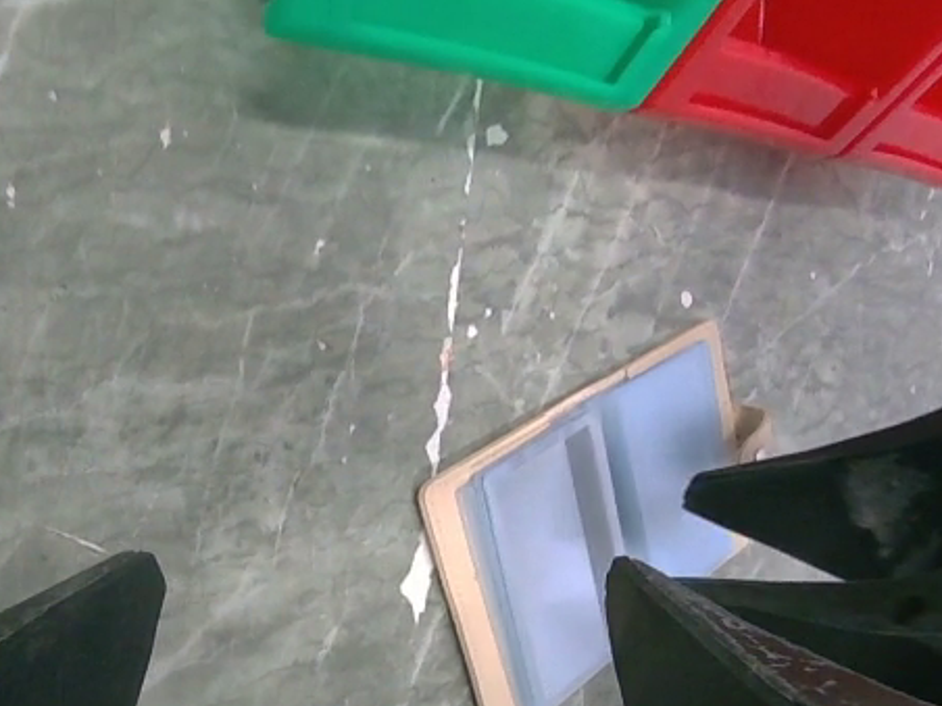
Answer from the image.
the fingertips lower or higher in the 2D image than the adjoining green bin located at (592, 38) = lower
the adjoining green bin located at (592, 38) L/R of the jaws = right
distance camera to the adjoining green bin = 0.214 metres
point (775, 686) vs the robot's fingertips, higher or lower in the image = lower
